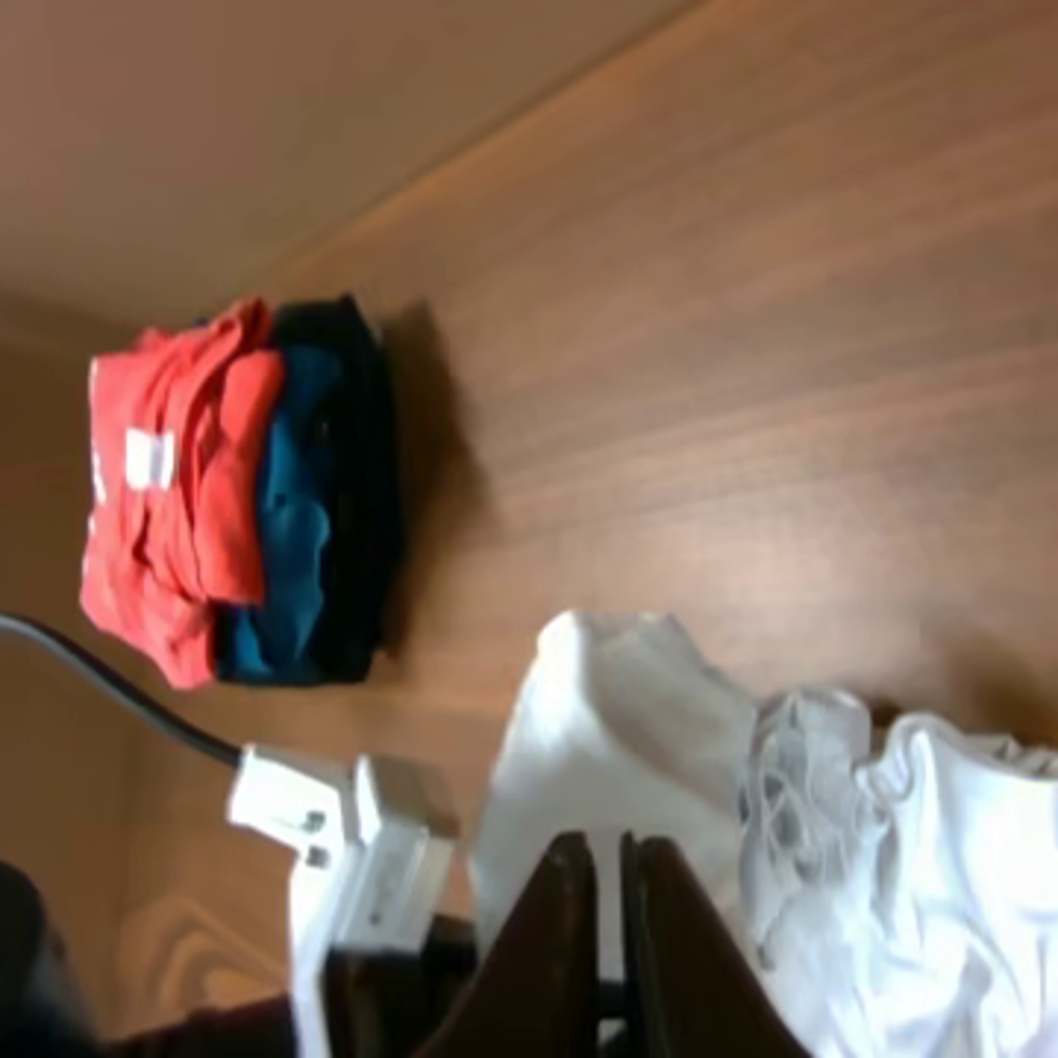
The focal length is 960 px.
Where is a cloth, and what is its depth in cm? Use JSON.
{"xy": [183, 392], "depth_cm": 58.1}
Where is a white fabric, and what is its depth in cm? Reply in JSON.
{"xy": [889, 865], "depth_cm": 31.5}
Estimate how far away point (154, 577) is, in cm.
59.2
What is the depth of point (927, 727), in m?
0.322
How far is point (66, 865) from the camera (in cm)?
89.6
